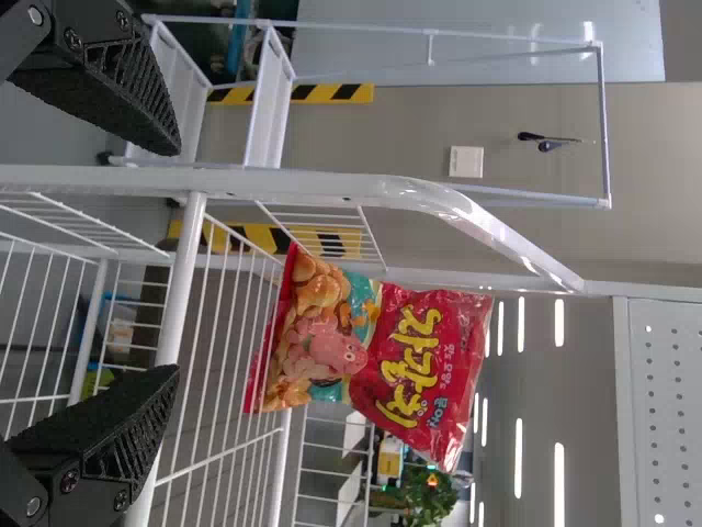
Depth reading at pixel column 558, row 141 in meters? Reply in plain English.

As far as I can tell, pixel column 558, row 141 is 1.53 m from the camera.

In this picture, how far from the camera is pixel column 23, row 143 in meters? Reply in plain English.

Pixel column 23, row 143 has a depth from the camera of 1.18 m.

Quick one: pixel column 653, row 115 nearer the lens than pixel column 622, row 486? Yes or no?

no

What's nearer the camera in this picture, pixel column 485, row 38 or pixel column 279, row 197? Reply in plain English.

Between pixel column 485, row 38 and pixel column 279, row 197, the one that comes first in depth is pixel column 279, row 197.

